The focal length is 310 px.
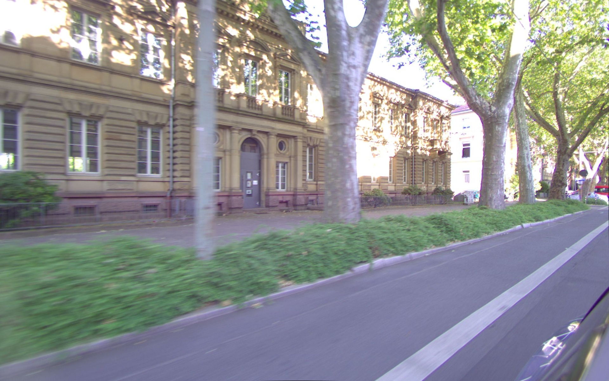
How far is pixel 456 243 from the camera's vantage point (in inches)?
331

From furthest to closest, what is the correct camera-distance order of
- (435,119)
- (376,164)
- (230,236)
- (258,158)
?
(435,119) > (376,164) > (258,158) > (230,236)

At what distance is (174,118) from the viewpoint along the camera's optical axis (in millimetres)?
14782

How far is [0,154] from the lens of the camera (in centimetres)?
1126

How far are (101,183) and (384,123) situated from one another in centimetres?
2136

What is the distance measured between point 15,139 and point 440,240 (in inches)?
583

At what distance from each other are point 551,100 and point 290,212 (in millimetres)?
30286

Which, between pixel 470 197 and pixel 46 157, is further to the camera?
pixel 470 197

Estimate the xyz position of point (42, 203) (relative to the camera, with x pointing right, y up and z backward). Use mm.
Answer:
(-7679, -487, -9361)

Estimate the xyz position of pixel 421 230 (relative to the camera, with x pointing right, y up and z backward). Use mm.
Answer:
(3008, -1056, -7846)

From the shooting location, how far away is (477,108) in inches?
532

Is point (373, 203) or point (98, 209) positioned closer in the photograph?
point (98, 209)

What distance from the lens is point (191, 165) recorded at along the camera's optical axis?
14.9m

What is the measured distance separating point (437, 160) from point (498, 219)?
22.6 metres

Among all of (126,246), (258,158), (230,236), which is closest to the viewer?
(126,246)

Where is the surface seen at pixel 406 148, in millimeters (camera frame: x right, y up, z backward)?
(9836, 3469, -29270)

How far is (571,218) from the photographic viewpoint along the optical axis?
53.5 ft

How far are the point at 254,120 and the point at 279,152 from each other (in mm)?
2531

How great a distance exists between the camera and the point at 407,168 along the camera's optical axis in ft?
98.7

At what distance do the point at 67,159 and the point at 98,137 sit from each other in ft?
4.73

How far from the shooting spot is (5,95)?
36.4 feet

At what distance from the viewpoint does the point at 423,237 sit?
25.7ft

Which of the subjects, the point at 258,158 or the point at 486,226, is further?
the point at 258,158
